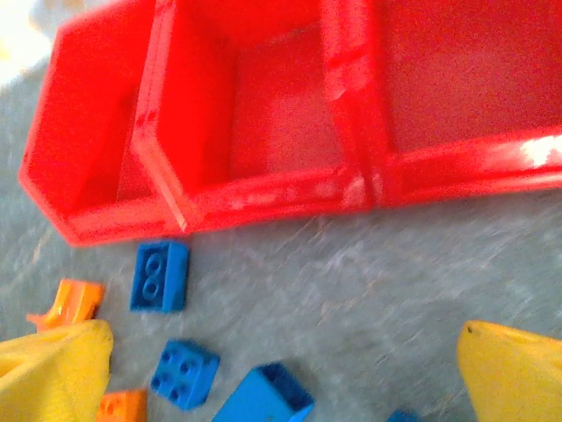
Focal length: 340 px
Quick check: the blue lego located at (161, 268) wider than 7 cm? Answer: no
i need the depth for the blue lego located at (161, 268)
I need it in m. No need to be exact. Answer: 0.24 m.
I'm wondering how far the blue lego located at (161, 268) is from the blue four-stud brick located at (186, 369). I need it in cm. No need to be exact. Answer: My estimate is 7 cm.
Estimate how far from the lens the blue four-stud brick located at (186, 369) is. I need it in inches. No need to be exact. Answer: I'd estimate 8 in.
